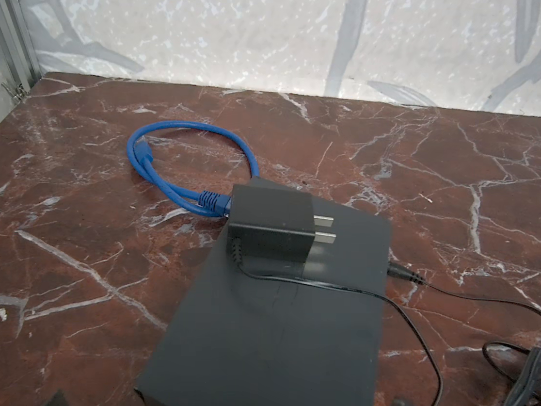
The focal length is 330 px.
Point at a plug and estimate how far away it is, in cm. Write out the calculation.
Pixel: (273, 222)
Opposite edges: (229, 218), (316, 228)
Span in pixels = √((316 - 229)² + (228 - 218)²) = 88 px
Physical span ≈ 4.8 cm
Distance from the camera = focal length × physical span / span in pixels = 330 × 4.8 / 88 = 18.0 cm
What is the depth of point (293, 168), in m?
0.298
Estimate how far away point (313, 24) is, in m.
0.374
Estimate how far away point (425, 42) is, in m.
0.378
